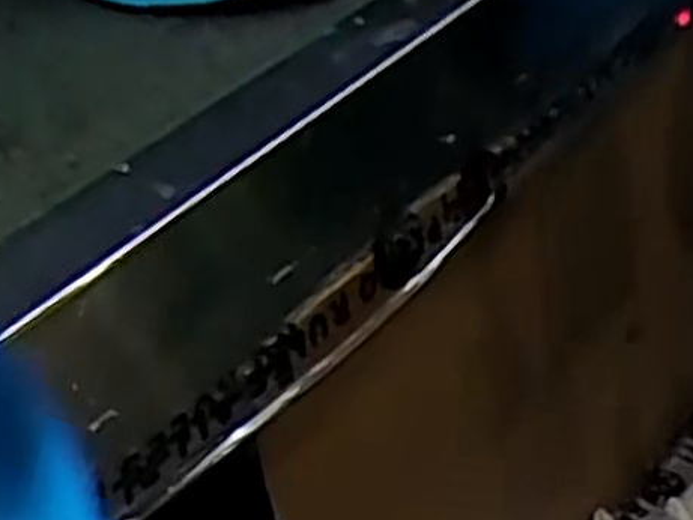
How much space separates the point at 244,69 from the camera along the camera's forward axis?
0.43 m

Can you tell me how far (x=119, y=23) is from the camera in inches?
19.39

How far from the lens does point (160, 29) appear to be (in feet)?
1.58

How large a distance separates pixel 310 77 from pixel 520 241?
0.601ft

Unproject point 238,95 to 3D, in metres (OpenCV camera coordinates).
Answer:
(-0.040, -0.060, 0.403)

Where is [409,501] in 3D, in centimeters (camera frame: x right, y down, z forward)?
(3.3, 12.5, 55.8)

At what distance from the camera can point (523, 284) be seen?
22.94 inches

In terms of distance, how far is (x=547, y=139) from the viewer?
0.54 m

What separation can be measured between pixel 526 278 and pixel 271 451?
209 mm

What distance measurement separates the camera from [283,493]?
0.45m

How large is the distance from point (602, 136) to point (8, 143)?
1.037 ft

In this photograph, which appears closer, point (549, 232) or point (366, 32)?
point (366, 32)

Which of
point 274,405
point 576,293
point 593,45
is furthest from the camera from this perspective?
point 576,293

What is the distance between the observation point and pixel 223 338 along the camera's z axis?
0.40 metres

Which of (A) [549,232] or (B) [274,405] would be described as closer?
(B) [274,405]

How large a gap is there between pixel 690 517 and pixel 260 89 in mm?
471

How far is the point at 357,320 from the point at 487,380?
0.16m

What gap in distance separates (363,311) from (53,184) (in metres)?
0.14

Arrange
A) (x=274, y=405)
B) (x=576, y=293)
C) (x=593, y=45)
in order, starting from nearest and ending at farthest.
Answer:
(x=274, y=405), (x=593, y=45), (x=576, y=293)

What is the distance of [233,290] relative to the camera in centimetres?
38.7

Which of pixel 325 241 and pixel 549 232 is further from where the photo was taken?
pixel 549 232

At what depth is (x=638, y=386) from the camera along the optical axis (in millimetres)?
768

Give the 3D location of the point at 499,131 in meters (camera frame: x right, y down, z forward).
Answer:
(0.071, -0.059, 0.508)
